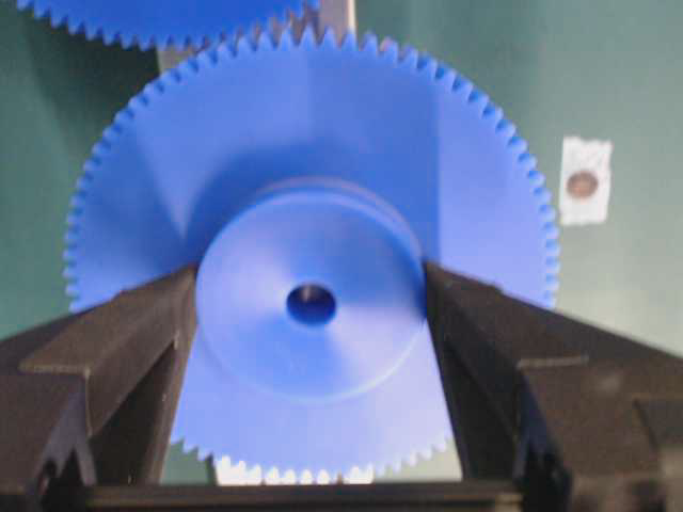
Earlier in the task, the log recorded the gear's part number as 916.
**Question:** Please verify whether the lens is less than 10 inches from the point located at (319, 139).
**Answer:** yes

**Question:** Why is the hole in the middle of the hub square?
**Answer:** The hole in the middle of the hub is round, not square.

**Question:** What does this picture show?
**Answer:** It shows a close-up of a blue toothed gear with a raised round hub, with dark gripper jaws on either side of the hub.

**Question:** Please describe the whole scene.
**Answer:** A large blue gear with a raised hub sits in the middle of the view, between two dark gripper jaws. Part of another blue gear can be seen at the top left. The background is a green surface, with a small white patch that has a brown spot on it at the right.

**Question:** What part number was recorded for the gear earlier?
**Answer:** The part number recorded for the gear was 916.

